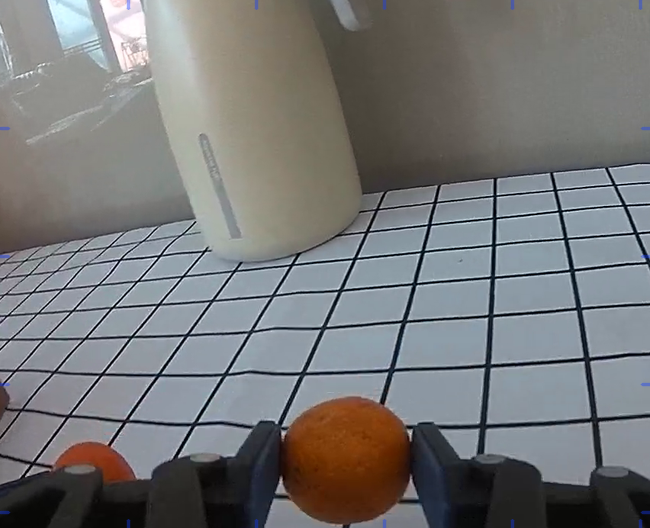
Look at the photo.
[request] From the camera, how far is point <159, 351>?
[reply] 34.4 cm
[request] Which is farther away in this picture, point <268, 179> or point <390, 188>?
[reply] point <390, 188>
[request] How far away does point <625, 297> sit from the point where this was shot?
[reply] 26.6 cm
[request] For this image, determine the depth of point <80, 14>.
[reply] 51.0 cm
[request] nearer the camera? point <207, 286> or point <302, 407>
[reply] point <302, 407>
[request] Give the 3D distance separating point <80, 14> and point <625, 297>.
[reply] 55.0 cm
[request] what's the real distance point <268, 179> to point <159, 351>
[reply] 13.5 cm
